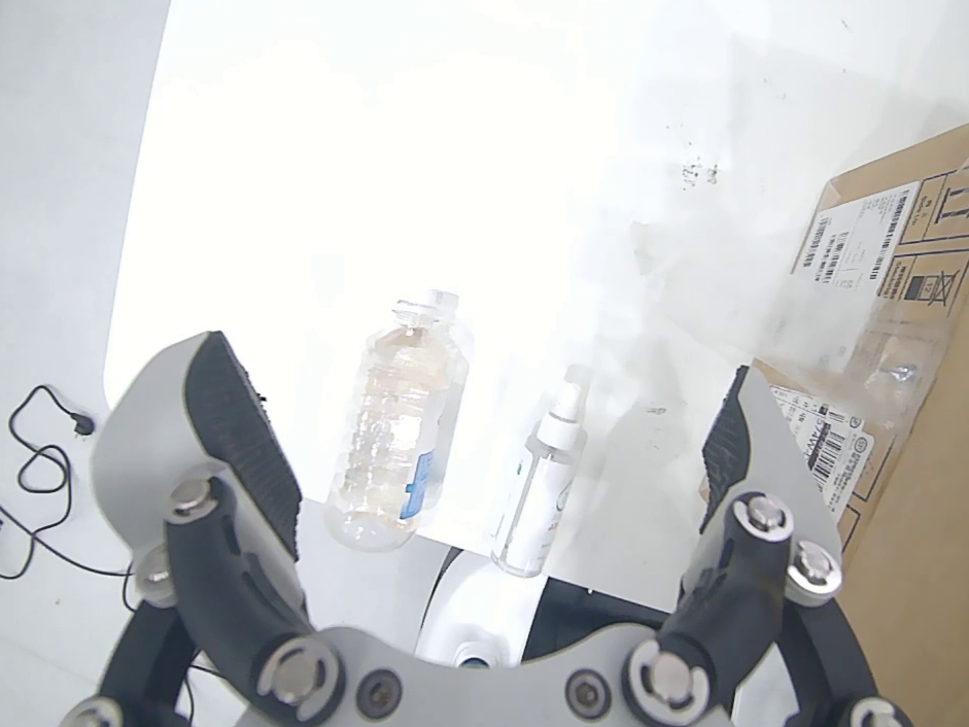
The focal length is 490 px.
How much length does the plastic bottle at (547,461) have?
[1] 140 millimetres [2] 97 millimetres
[1] 140 millimetres

Pick the nearer of the box at (959,427) and the plastic bottle at (547,461).
[1] the plastic bottle [2] the box
[2] the box

Let me check the distance from the box at (959,427) to the plastic bottle at (547,461).
[1] 222 millimetres [2] 441 millimetres
[1] 222 millimetres

